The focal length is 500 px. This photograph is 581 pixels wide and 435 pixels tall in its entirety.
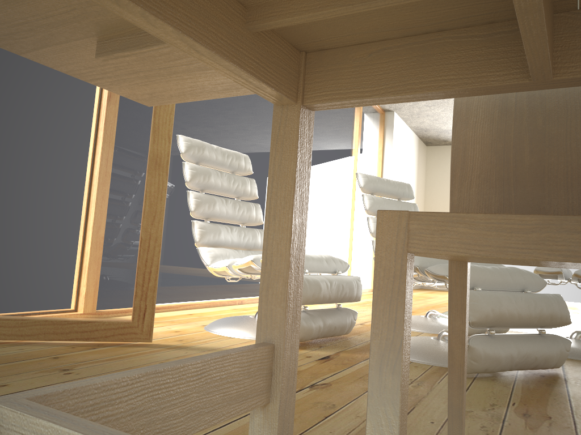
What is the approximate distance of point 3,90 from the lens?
1.82m

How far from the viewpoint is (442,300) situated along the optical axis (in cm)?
576

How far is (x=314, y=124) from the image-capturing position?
4881 millimetres

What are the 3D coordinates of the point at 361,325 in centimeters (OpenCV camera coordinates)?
(42, 73, 295)

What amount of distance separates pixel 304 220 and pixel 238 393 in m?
0.29

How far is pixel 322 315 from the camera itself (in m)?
2.24

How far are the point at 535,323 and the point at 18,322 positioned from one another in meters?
1.87

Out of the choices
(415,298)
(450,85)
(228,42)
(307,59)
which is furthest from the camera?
(415,298)

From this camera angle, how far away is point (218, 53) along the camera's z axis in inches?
26.0

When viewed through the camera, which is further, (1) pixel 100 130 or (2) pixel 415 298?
(2) pixel 415 298

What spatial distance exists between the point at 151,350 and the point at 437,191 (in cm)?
740

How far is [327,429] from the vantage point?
1.11 meters

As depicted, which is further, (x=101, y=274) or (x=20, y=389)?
(x=101, y=274)

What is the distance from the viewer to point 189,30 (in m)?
0.61

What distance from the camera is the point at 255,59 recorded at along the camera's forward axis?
734mm

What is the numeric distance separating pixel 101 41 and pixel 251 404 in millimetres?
648

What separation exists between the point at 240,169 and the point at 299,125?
212cm

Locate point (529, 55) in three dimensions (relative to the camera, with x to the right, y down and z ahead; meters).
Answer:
(0.28, -0.17, 0.59)

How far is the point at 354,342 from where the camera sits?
232cm

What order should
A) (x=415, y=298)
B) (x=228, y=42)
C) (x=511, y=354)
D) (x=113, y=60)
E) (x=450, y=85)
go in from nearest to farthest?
(x=228, y=42) → (x=450, y=85) → (x=113, y=60) → (x=511, y=354) → (x=415, y=298)

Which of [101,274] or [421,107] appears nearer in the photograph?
[101,274]

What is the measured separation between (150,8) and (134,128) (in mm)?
1476

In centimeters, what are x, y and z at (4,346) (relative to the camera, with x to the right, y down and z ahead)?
(-97, 49, 171)
